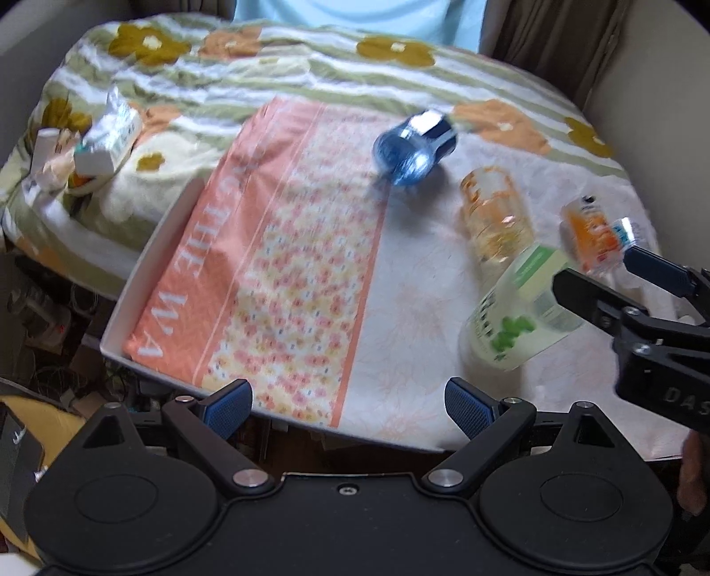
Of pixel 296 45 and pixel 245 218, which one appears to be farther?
pixel 296 45

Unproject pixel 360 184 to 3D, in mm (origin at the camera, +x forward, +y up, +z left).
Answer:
(335, 131, -13)

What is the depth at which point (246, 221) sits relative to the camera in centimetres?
30.6

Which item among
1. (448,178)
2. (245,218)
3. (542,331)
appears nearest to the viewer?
(542,331)

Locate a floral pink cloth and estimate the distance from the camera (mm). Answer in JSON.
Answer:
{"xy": [275, 247], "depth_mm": 296}

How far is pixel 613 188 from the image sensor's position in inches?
15.72

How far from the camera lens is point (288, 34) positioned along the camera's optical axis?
82.7 centimetres

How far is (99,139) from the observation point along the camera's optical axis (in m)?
0.46

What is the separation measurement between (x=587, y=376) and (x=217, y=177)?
437 mm

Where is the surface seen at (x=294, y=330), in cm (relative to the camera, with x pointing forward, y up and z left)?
(26.4, -1.9, 4.4)

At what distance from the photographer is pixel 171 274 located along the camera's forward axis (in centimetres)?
26.3

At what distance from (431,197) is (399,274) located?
10.9 cm

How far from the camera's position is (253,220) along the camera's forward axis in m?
0.31

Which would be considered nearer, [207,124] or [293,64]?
[207,124]

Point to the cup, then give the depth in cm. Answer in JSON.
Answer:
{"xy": [519, 309], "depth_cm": 18.0}

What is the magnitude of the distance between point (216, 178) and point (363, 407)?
0.27 metres

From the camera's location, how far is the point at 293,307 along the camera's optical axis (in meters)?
0.27

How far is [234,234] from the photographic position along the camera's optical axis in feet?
0.97

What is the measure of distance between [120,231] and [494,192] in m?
0.65

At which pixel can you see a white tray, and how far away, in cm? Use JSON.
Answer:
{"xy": [147, 274], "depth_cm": 24.8}
